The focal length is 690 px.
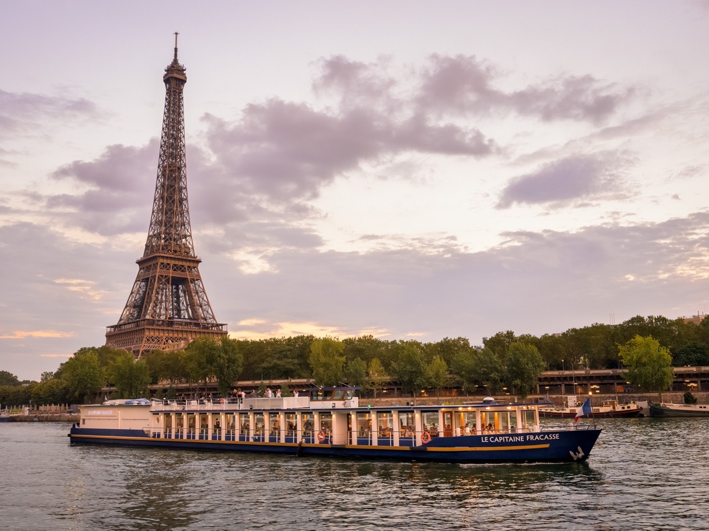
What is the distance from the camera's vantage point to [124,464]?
50.6m

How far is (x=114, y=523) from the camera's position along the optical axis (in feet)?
97.1

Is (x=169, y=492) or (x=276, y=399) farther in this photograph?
(x=276, y=399)

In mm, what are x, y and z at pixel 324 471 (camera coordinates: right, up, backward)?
(-1890, -13059, -43251)

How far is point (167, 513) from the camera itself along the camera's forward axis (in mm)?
31418

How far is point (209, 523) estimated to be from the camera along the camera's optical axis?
2915 cm

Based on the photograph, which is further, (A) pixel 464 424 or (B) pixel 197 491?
(A) pixel 464 424

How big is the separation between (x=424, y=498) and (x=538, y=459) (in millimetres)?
11979

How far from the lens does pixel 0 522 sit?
99.2ft

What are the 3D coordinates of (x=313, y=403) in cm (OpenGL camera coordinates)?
(-321, -1084, -5339)

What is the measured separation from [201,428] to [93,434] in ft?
46.4

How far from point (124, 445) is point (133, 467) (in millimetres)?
18378

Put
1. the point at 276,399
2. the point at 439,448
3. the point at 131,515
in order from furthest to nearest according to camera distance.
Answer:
the point at 276,399
the point at 439,448
the point at 131,515

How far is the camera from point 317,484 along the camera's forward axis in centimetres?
3837

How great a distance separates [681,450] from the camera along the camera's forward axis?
4994 centimetres

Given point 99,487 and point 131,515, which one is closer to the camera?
point 131,515

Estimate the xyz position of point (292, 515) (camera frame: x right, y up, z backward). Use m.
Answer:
(-2.73, -11.10, -30.35)

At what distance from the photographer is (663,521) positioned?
90.7 ft

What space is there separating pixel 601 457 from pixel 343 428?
1810cm

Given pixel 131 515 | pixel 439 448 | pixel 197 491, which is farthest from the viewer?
pixel 439 448

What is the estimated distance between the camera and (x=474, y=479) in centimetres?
3829

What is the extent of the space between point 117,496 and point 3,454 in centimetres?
3250

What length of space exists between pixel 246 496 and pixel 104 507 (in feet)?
22.8
